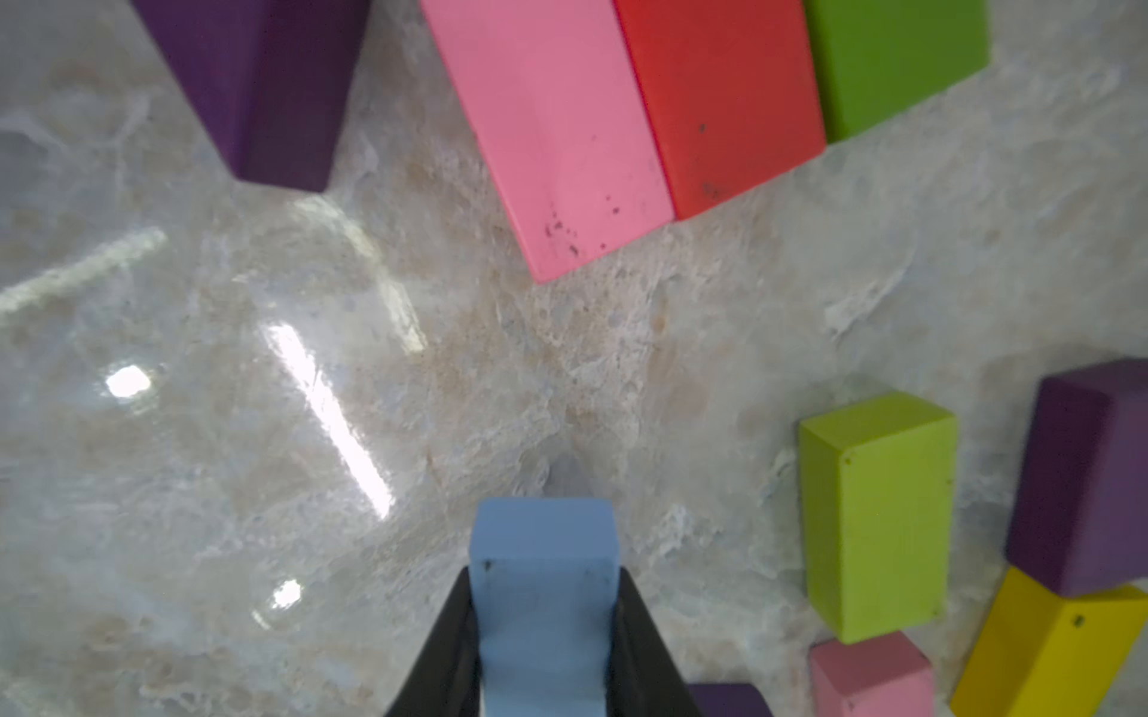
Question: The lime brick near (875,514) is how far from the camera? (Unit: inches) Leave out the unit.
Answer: 4.0

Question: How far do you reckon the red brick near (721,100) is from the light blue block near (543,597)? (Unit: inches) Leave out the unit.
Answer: 3.5

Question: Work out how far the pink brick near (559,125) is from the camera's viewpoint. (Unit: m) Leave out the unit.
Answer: 0.071

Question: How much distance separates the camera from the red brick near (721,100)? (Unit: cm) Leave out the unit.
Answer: 7.2

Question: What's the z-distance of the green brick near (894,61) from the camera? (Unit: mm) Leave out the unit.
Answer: 73

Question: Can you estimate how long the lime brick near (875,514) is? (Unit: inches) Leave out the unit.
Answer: 2.5

